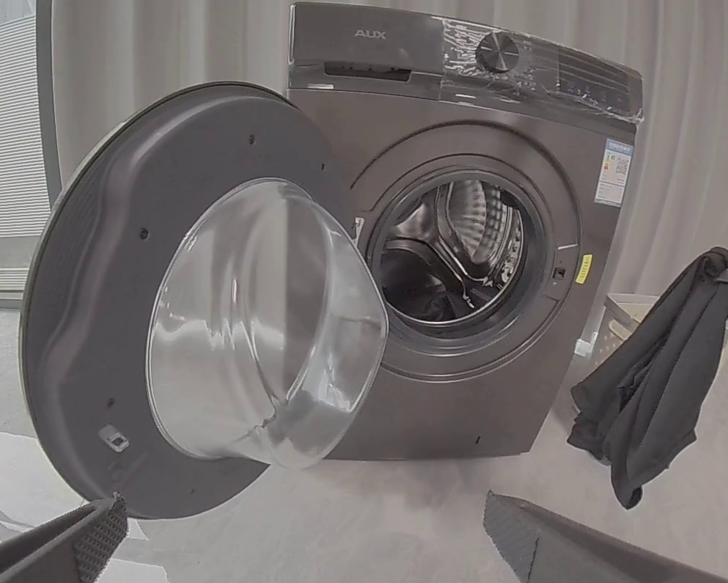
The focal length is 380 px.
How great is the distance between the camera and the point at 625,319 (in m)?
0.866

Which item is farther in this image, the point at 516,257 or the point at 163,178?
the point at 516,257

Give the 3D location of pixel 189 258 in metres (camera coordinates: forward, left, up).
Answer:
(0.261, 0.128, 0.026)

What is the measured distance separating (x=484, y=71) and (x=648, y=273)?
1.321 meters

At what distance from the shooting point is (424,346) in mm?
690

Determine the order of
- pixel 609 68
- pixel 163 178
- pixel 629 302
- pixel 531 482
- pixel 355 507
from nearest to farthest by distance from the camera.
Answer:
pixel 163 178
pixel 609 68
pixel 355 507
pixel 531 482
pixel 629 302

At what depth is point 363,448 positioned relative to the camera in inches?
30.42

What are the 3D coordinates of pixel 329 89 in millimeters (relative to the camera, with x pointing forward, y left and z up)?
(496, 41, 283)

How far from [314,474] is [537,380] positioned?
0.507 m

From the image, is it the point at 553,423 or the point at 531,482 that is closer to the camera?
the point at 531,482

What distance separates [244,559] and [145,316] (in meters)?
0.541

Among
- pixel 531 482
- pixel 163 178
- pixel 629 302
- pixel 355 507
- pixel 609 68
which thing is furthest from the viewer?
pixel 629 302

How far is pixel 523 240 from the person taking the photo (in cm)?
68.0

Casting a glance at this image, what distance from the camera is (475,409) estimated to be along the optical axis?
2.505 feet

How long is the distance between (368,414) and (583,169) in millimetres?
591

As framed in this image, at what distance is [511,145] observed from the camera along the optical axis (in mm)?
568

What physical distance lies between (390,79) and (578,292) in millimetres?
503

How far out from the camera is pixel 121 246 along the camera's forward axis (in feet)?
0.682

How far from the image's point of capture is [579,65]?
1.709 ft

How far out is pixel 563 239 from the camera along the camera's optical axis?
0.645m

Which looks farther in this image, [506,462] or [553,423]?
[553,423]

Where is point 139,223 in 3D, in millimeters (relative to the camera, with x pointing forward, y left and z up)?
(217, 143, 46)

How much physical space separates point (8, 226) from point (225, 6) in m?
1.127
